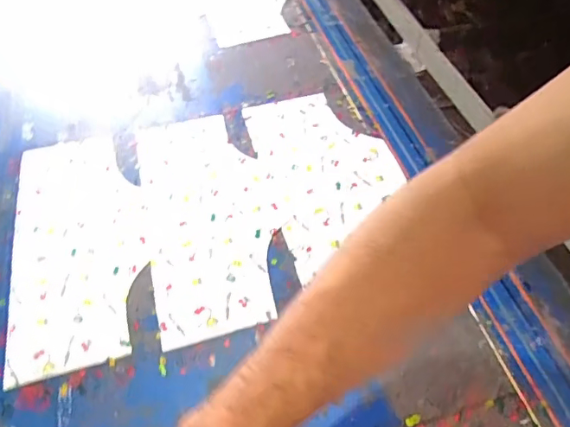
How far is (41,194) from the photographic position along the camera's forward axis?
0.607 m

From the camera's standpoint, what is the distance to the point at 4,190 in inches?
24.03

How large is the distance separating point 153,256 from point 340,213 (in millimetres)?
222

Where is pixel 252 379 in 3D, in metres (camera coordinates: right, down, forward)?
(-0.020, 0.100, 0.292)

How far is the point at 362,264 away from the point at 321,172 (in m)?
0.341

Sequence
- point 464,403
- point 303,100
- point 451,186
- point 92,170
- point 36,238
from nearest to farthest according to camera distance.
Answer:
point 451,186
point 464,403
point 36,238
point 92,170
point 303,100

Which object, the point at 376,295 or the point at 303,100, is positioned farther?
the point at 303,100

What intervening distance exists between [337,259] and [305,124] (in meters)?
0.405

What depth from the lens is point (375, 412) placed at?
0.440 meters

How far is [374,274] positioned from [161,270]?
1.052ft

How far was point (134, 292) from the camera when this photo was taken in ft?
1.714

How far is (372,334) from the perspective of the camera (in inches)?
11.13

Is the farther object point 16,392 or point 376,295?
point 16,392

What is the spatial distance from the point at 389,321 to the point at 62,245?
1.380 feet

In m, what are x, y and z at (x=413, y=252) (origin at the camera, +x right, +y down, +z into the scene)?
(0.075, 0.023, 0.281)

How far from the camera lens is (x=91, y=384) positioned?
0.468 metres

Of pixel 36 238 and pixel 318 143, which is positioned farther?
pixel 318 143

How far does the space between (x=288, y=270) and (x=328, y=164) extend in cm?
16.5

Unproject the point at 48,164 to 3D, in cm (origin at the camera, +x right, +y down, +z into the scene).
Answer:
(-30.7, -6.3, 63.1)

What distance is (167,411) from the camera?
1.454 ft

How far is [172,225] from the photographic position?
22.68 inches

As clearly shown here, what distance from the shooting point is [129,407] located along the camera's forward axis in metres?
0.449

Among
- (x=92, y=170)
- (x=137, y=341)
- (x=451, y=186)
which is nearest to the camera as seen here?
(x=451, y=186)
